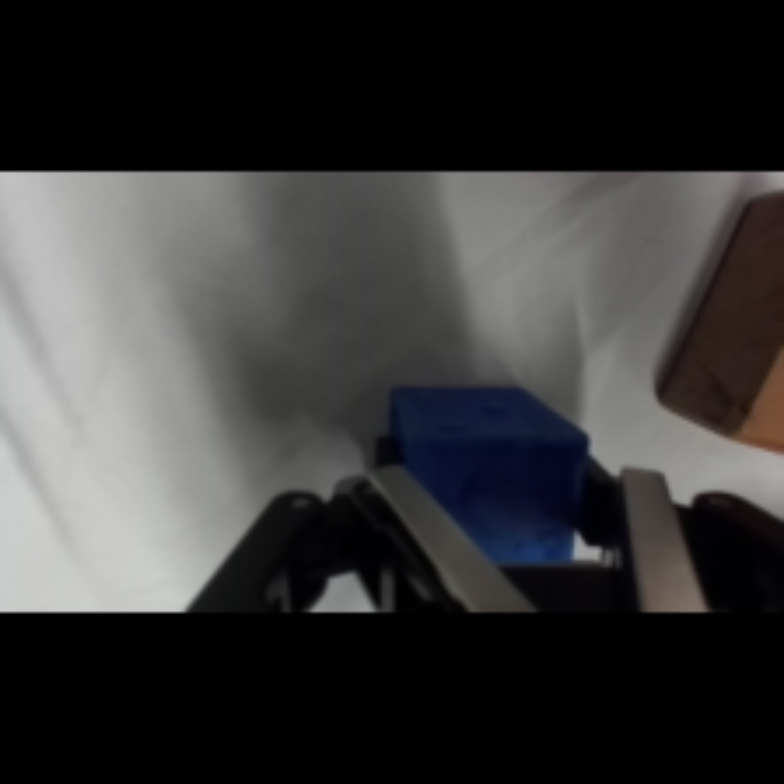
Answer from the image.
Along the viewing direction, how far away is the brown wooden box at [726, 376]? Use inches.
Approx. 6.1 inches.
